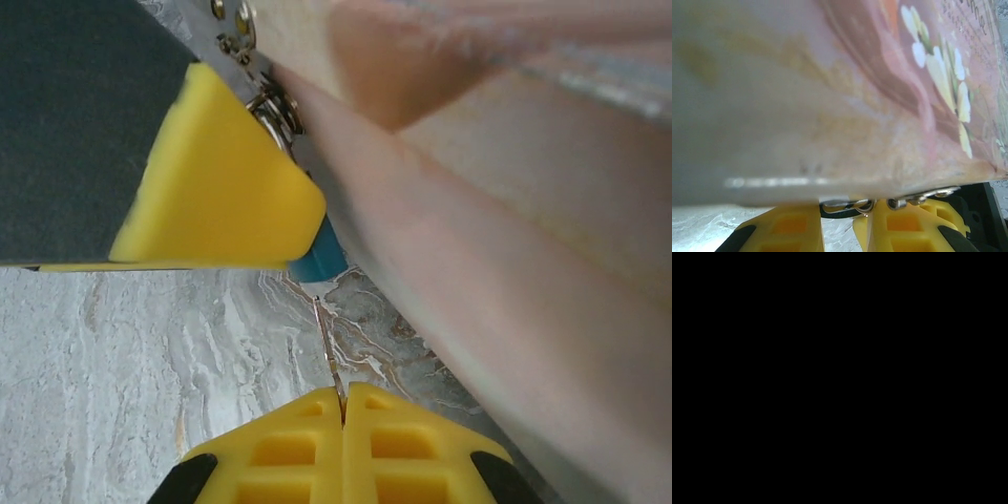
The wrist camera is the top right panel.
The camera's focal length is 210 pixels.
Who is nearer to the camera, the spot at (878, 229) or the spot at (709, 212)? The spot at (878, 229).
What's the as-the-crow-flies distance from the spot at (878, 229) to the spot at (755, 229)? 3.6 centimetres.
Which of the spot at (947, 216) and the spot at (784, 218) is at the greater distance from the camera? The spot at (947, 216).
Less than 9.5 centimetres between the lens and the spot at (755, 229)? True or false? True.
At what distance from the camera does the spot at (812, 236) appear? 5.7 centimetres.
How far from the spot at (784, 218) is the spot at (866, 208)? 2.9 centimetres.
Depth to the spot at (866, 208), please. 7.6 centimetres.
